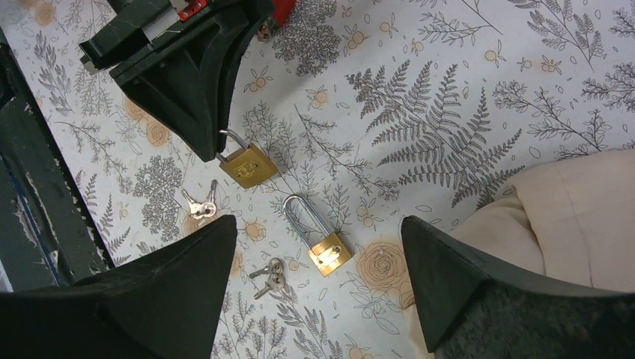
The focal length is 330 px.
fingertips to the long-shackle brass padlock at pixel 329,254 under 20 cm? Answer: yep
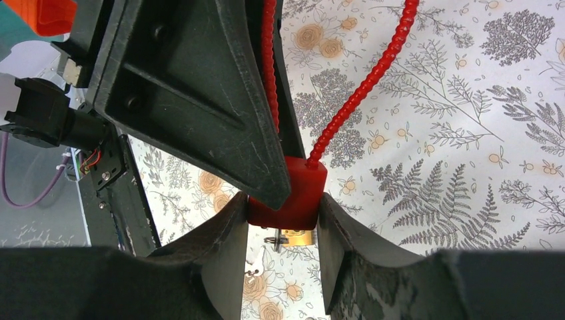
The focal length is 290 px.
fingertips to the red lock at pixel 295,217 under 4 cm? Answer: yep
